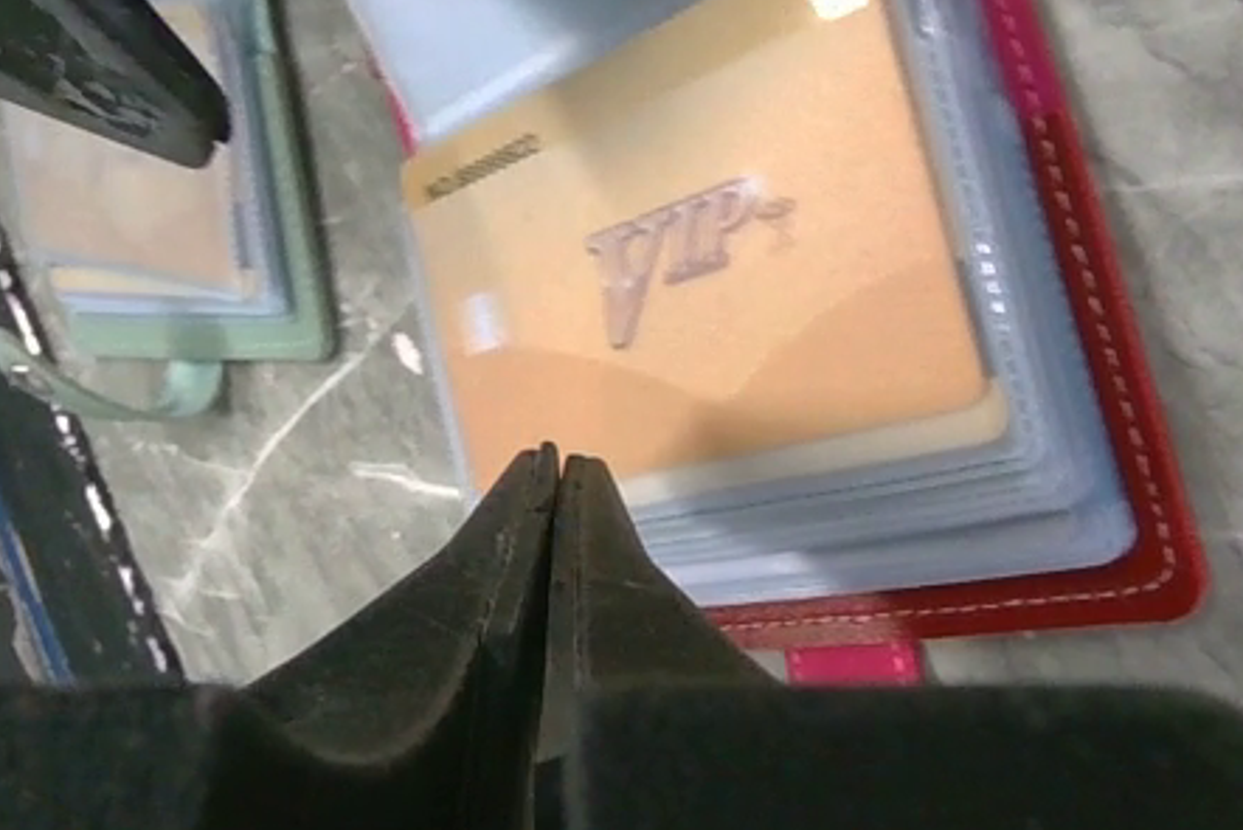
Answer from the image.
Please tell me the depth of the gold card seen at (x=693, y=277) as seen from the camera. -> 153 mm from the camera.
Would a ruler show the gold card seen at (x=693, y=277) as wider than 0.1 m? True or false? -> False
